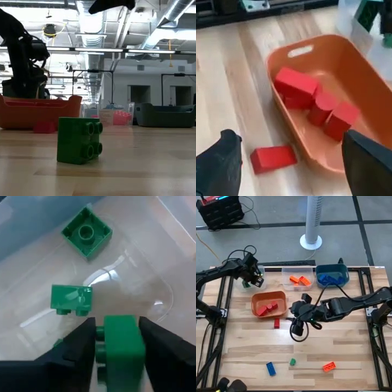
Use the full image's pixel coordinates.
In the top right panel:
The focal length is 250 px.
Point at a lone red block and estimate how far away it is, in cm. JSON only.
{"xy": [274, 157], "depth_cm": 35.4}
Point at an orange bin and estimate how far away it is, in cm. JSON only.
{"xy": [385, 126], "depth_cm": 36.8}
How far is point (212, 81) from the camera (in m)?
0.44
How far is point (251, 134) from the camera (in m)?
0.39
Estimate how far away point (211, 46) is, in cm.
49.0
